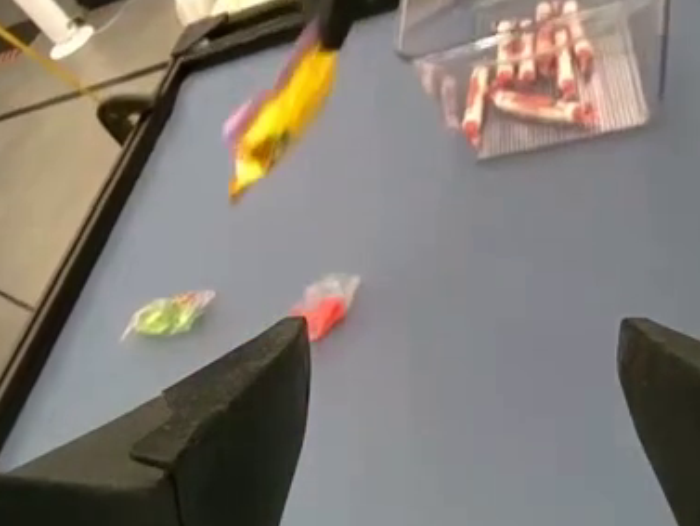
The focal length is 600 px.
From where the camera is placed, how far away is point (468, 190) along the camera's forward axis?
1.313ft

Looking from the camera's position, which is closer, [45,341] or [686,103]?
[686,103]

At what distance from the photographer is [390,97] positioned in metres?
0.504

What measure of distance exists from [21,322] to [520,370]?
2200 mm

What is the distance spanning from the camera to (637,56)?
32.1 cm

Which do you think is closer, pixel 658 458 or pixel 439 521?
pixel 658 458

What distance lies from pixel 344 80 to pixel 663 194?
31.7cm

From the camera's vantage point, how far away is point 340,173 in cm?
47.2

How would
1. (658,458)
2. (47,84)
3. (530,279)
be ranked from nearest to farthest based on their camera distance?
(658,458), (530,279), (47,84)

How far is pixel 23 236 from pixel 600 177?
8.653 feet

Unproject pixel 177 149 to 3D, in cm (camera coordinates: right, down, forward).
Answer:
(-16.9, -11.2, 61.2)

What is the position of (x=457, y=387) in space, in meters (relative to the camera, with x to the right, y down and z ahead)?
(0.058, 0.066, 0.319)

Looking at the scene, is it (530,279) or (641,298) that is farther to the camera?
(530,279)

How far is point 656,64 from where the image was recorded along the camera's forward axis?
32.7 cm

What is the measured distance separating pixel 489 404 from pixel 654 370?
22.5 centimetres

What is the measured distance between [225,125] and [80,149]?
8.228ft

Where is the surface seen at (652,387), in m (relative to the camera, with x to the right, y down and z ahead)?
(0.047, 0.020, 0.090)

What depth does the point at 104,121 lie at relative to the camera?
0.683m

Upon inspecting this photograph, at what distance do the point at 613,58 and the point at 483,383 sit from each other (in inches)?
7.67

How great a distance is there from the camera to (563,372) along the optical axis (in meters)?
0.296

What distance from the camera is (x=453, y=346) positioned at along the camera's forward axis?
335 millimetres

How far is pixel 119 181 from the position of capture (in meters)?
0.599

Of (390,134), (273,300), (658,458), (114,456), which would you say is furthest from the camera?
(390,134)
